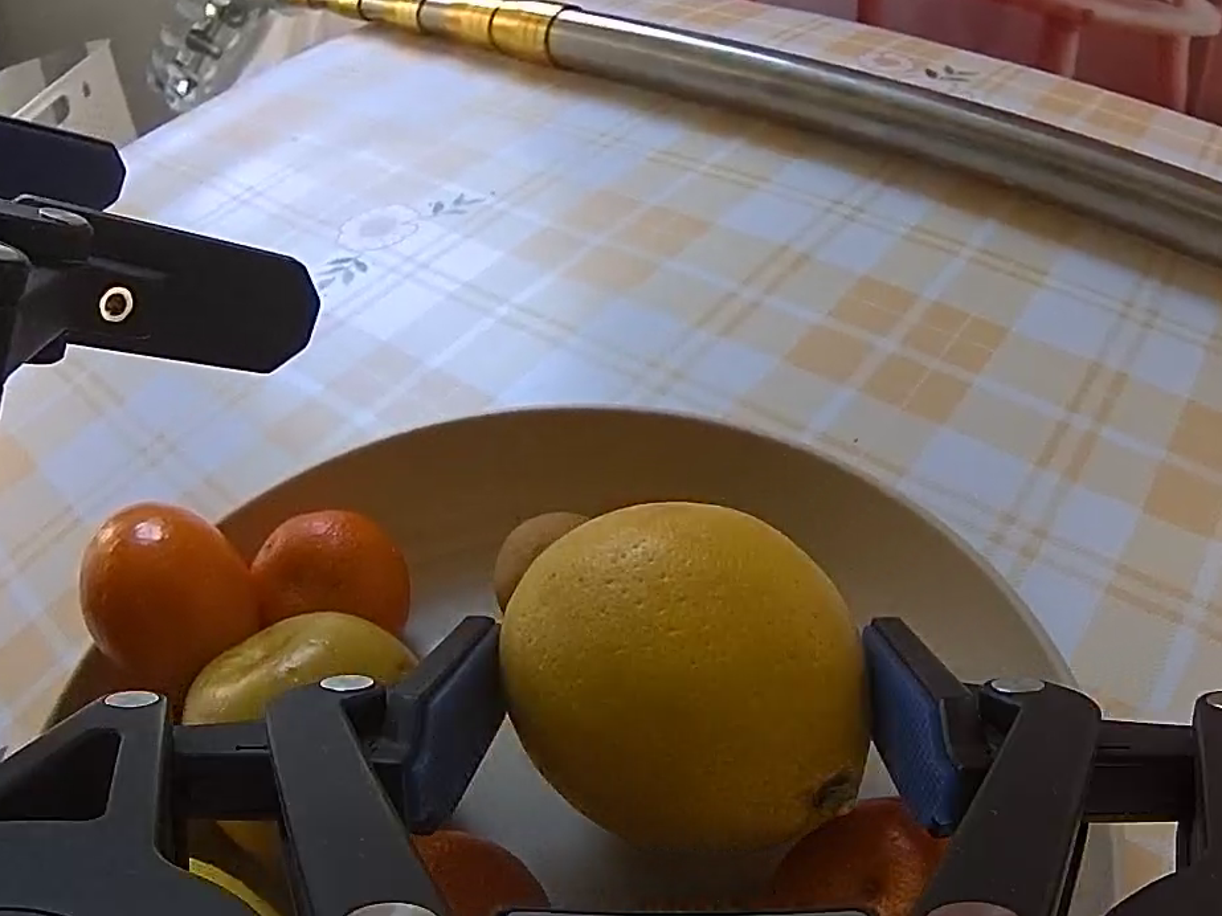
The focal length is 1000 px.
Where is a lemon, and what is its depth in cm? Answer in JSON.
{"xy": [686, 674], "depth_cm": 11.4}
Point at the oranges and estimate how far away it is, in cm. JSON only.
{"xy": [167, 588], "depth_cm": 16.1}
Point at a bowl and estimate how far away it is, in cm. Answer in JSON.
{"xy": [731, 456], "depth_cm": 21.1}
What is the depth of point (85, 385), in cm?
28.5
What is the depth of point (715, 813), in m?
0.12
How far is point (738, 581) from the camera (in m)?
0.12
